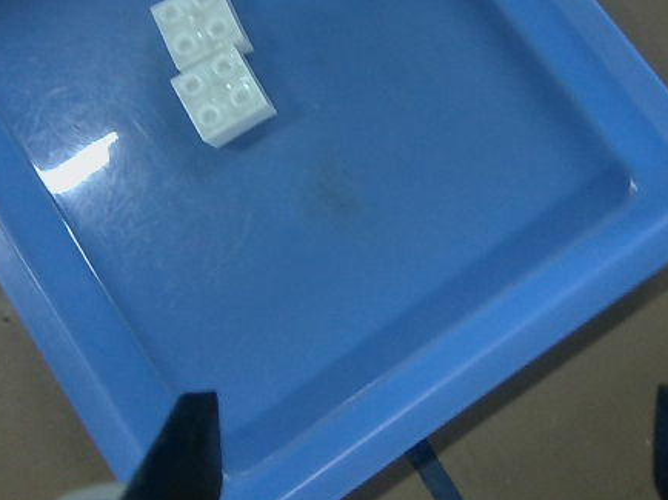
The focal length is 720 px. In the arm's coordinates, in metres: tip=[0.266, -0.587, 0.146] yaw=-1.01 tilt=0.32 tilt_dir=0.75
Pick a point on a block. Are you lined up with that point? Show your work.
Block: at (220, 94)
Spot straight below the gripper: (432, 355)
Error right in the picture ≈ -0.088 m
Error up in the picture ≈ 0.111 m
Picture right, in the arm's axes = (cos(yaw), sin(yaw)) = (cos(-1.01), sin(-1.01)) = (0.532, -0.847)
Picture up, in the arm's axes = (-sin(yaw), cos(yaw)) = (0.847, 0.532)
Move = error right × picture right + error up × picture up = -0.088 × (0.532, -0.847) + 0.111 × (0.847, 0.532) = (0.047, 0.134) m
New position = tip + move = (0.266, -0.587) + (0.047, 0.134) = (0.313, -0.453) m
Distance to move = √(0.047² + 0.134²) = 0.142 m
Lined up (within 0.02 m)? 0.142 ≥ 0.02, so no
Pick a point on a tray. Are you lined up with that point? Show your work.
Tray: at (474, 170)
Spot straight below the gripper: (432, 355)
Error right in the picture ≈ 0.020 m
Error up in the picture ≈ 0.077 m
Picture right, in the arm's axes = (cos(yaw), sin(yaw)) = (cos(-1.01), sin(-1.01)) = (0.532, -0.847)
Picture up, in the arm's axes = (-sin(yaw), cos(yaw)) = (0.847, 0.532)
Move = error right × picture right + error up × picture up = 0.020 × (0.532, -0.847) + 0.077 × (0.847, 0.532) = (0.076, 0.024) m
New position = tip + move = (0.266, -0.587) + (0.076, 0.024) = (0.342, -0.563) m
Distance to move = √(0.076² + 0.024²) = 0.080 m
Lined up (within 0.02 m)? 0.080 ≥ 0.02, so no
